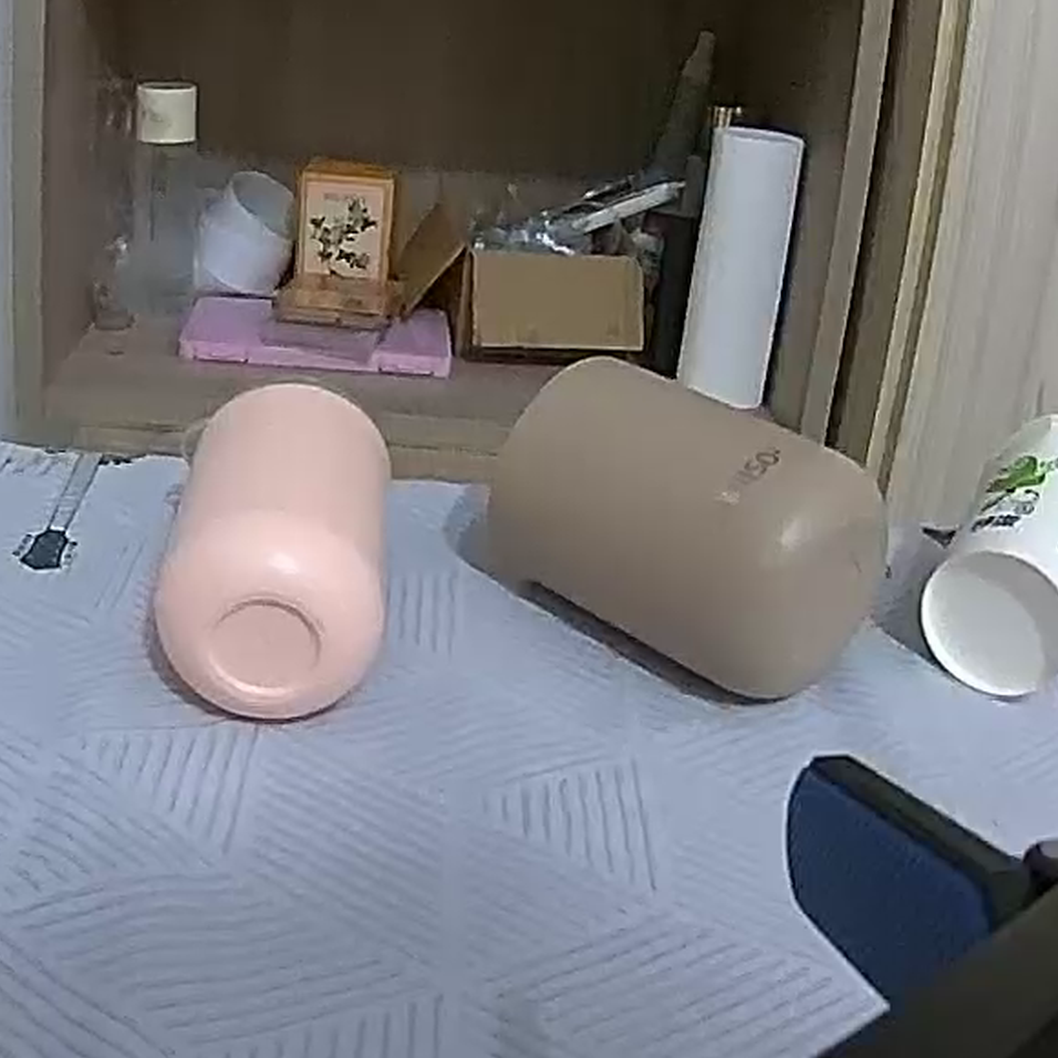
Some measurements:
Q1. Please report the distance between the lens and the pink cup at pixel 276,553. Round it.
A1. 34 cm

Q2. Does the pink cup at pixel 276,553 measure less than 9.8 cm from side to side? Reply YES or NO.
A2. YES

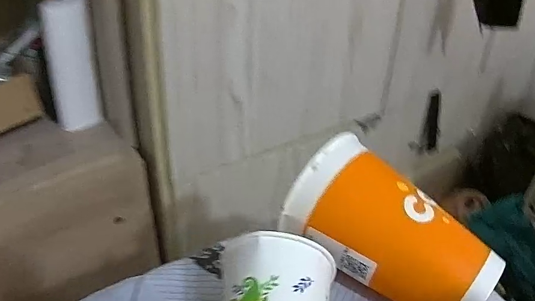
Q3. Please report the distance between the lens and the orange cup at pixel 386,234. Round it.
A3. 26 cm

Q4. Does the orange cup at pixel 386,234 measure less than 10 cm from side to side? Reply YES or NO.
A4. YES

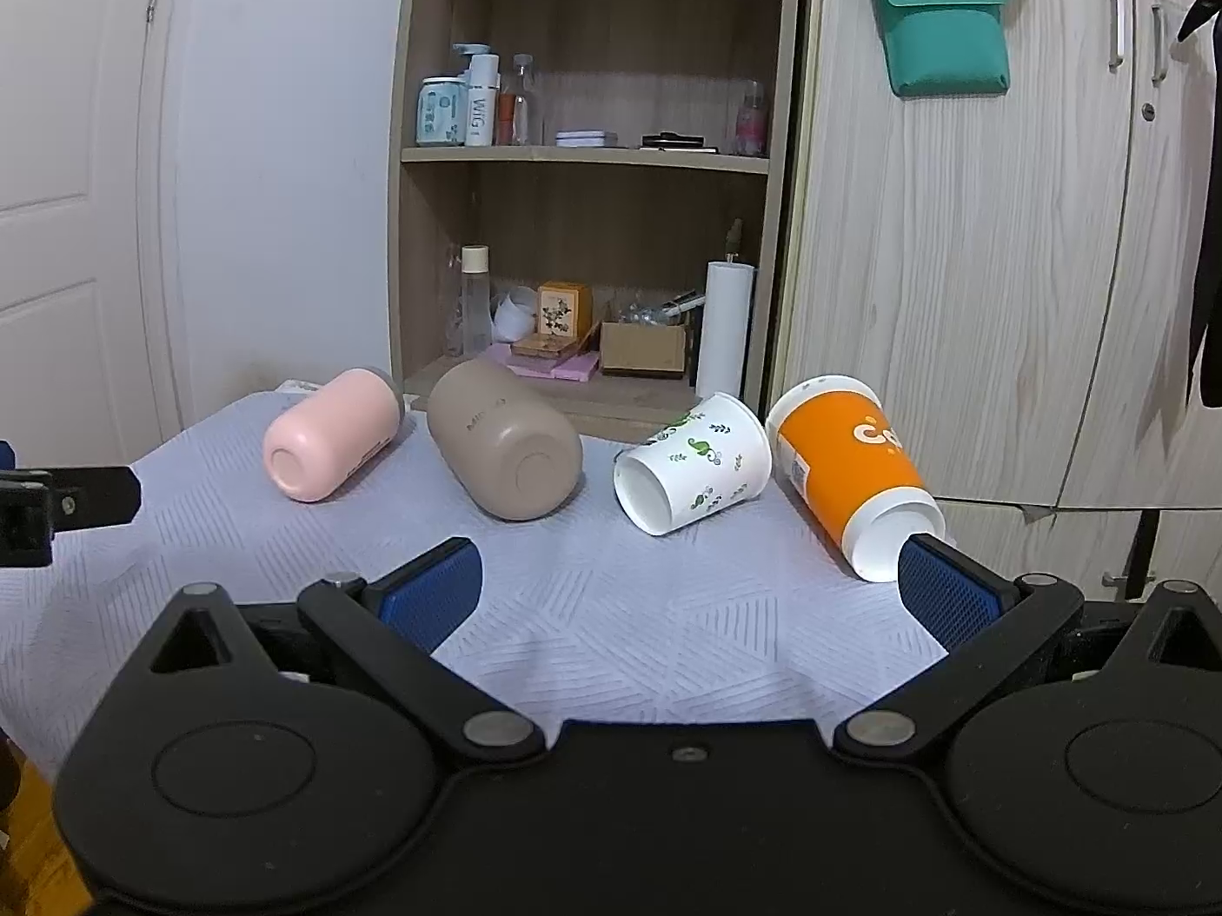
Q5. Please report the distance between the lens and the white leaf-print paper cup at pixel 712,461. Round it.
A5. 38 cm

Q6. Does the white leaf-print paper cup at pixel 712,461 measure less than 2.8 cm from side to side? Reply YES or NO.
A6. NO

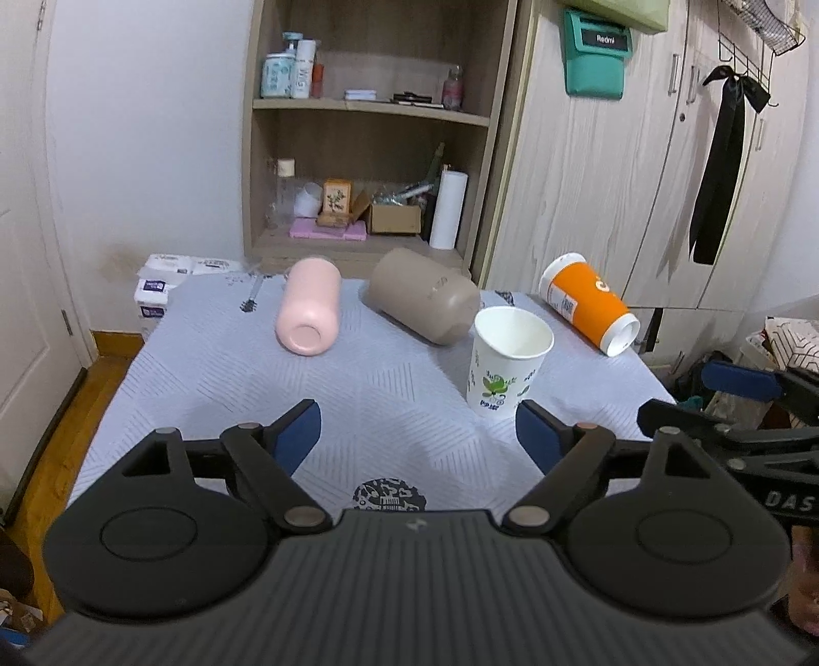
Q7. Please report the distance between the lens and the orange paper cup at pixel 569,287. Round it.
A7. 47 cm

